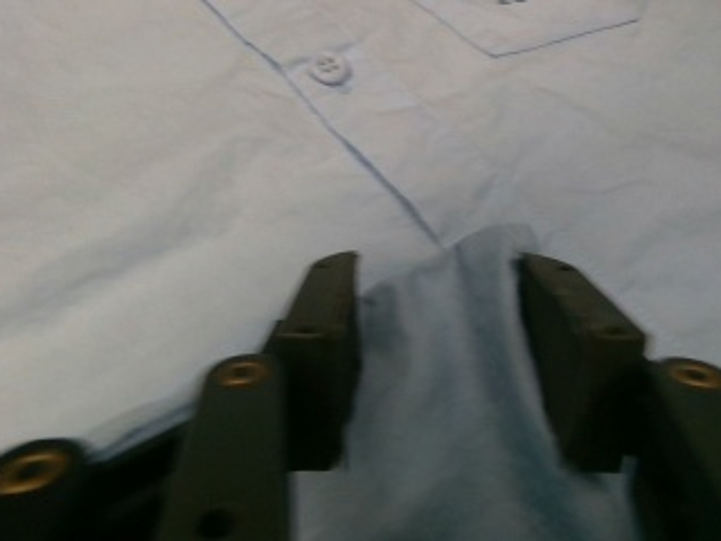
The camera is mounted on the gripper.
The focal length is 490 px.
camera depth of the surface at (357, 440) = 8.4 cm.
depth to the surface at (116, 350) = 11.2 cm.
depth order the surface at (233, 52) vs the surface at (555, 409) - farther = The surface at (233, 52).
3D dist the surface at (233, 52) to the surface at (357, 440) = 12.4 cm.
